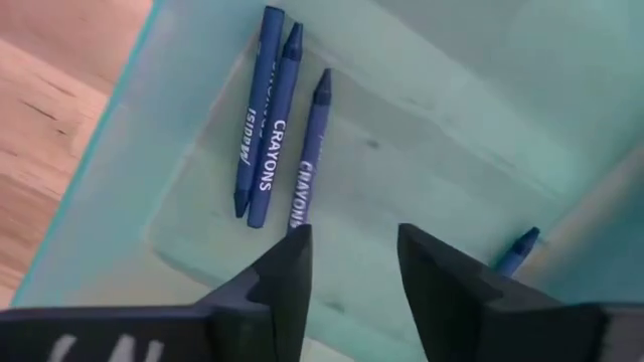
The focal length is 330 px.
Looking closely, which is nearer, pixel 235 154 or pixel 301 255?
pixel 301 255

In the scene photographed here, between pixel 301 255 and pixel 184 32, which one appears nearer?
pixel 301 255

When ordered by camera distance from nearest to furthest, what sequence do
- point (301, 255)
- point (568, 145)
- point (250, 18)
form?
point (301, 255) < point (250, 18) < point (568, 145)

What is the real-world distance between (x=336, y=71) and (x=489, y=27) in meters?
0.065

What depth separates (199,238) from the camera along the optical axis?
0.526ft

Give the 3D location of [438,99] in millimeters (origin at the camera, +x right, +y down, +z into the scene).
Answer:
(48, -36, 142)

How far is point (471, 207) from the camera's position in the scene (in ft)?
0.523

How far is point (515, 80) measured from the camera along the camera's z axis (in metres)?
0.140

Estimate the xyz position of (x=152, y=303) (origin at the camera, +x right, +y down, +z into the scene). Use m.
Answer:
(-0.094, 0.064, 0.171)

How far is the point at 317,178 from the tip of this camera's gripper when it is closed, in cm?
5.0

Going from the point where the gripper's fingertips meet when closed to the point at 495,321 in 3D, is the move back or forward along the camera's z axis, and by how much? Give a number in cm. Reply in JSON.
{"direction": "back", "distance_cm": 5.4}

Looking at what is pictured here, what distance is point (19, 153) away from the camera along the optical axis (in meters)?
0.145

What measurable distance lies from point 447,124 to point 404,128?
20 millimetres

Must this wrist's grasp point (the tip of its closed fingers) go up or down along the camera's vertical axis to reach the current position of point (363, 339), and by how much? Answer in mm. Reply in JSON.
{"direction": "down", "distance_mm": 71}

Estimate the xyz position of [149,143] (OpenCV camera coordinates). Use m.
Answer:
(-0.080, -0.017, 0.145)

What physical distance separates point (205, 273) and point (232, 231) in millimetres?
29

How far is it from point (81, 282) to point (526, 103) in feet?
0.767

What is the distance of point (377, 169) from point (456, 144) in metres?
0.037

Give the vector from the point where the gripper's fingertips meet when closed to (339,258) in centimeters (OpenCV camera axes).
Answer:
(-0.5, 2.1, 5.7)

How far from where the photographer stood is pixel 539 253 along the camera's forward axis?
168 mm

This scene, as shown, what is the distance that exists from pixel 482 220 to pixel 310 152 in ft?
0.303

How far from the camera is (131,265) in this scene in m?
0.164

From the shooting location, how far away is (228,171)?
150 mm

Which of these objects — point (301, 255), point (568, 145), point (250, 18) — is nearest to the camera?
point (301, 255)

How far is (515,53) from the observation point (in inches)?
5.37

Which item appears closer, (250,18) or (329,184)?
(250,18)

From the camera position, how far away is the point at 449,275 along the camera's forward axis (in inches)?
2.78
